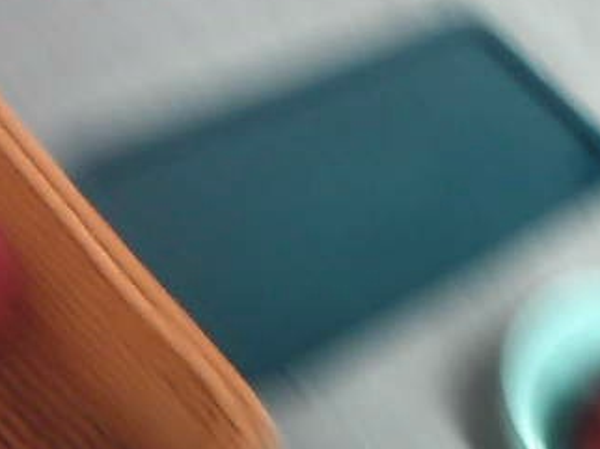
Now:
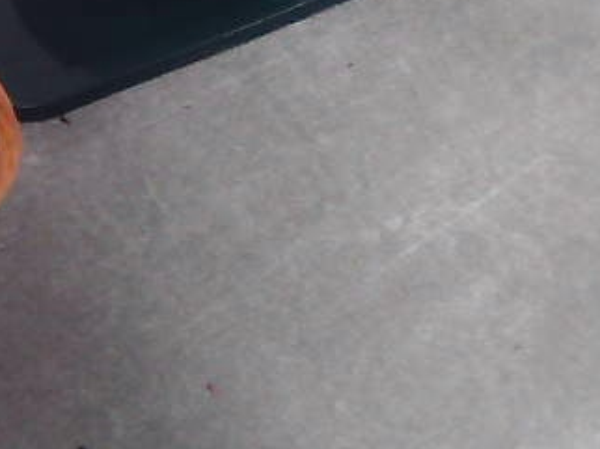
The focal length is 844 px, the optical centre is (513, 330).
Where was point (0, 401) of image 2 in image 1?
out of view
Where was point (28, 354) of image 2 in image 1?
out of view
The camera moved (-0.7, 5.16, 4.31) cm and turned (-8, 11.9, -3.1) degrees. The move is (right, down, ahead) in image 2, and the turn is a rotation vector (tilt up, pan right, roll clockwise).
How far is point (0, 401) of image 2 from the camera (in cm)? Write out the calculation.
Match in image 1: out of view, so can't triangulate
Estimated depth ≈ 25.9 cm
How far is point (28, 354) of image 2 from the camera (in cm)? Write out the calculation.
Match in image 1: out of view, so can't triangulate
Estimated depth ≈ 26.7 cm
